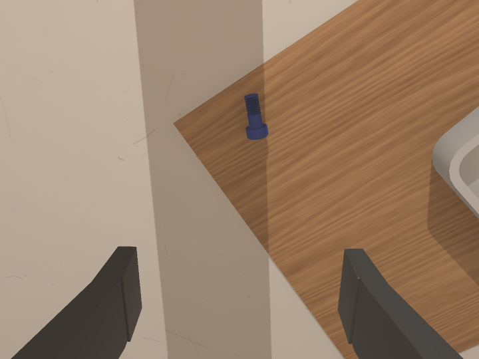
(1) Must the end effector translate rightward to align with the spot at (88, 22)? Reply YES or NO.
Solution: NO
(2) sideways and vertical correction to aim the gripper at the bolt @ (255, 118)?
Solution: 0.4 inches right / 0.5 inches up
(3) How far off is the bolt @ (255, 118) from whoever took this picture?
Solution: 11.3 inches
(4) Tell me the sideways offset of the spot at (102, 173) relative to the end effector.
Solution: 4.2 inches left
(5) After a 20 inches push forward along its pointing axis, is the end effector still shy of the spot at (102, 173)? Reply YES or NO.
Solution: NO
